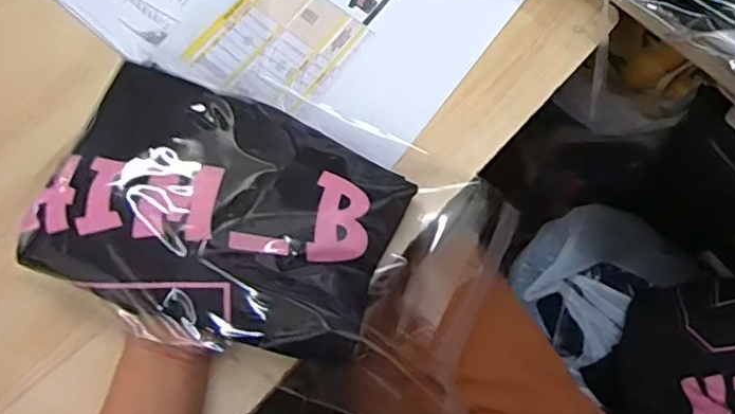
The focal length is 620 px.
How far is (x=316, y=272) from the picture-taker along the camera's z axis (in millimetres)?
450

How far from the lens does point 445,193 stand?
0.506 m

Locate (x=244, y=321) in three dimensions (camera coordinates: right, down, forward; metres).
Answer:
(-0.081, 0.076, 0.422)

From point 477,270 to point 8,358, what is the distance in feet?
1.184

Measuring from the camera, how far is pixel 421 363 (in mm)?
484

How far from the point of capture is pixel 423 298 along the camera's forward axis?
0.492 m

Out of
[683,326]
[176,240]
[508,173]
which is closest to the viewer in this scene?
[176,240]

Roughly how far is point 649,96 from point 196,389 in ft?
2.303

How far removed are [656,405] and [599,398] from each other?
0.112m

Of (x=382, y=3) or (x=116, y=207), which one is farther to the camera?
(x=382, y=3)

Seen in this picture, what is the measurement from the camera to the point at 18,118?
0.535 meters

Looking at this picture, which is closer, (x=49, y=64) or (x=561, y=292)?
(x=49, y=64)

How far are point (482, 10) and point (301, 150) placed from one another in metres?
0.214

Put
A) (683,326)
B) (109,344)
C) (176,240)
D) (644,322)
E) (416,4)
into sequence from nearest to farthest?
(176,240) → (109,344) → (416,4) → (683,326) → (644,322)

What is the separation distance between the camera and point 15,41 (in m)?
0.548

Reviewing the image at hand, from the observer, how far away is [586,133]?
976mm

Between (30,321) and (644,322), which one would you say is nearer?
(30,321)

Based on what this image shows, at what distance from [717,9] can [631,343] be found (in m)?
0.554

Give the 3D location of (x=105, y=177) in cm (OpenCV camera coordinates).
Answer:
(-18.5, -2.2, 45.4)

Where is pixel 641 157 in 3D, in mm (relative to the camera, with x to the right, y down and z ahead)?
(454, -82, 980)

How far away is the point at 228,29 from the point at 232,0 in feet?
0.090

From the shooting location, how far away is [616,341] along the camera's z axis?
2.863ft

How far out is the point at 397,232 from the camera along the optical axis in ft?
1.626
